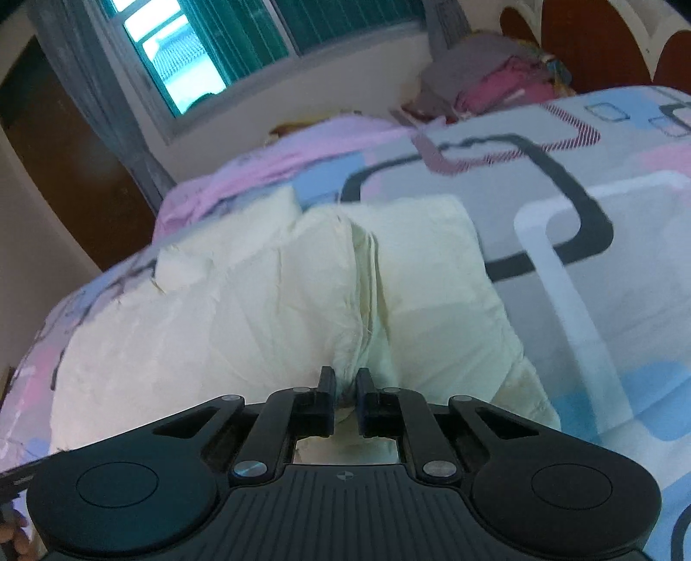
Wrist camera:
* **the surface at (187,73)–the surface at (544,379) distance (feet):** 6.7
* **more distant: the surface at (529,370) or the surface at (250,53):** surface at (250,53)
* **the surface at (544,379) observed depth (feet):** 0.5
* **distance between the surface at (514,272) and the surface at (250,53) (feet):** 6.0
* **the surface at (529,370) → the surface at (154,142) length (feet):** 6.9
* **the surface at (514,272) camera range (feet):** 0.7
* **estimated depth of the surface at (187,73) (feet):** 4.3
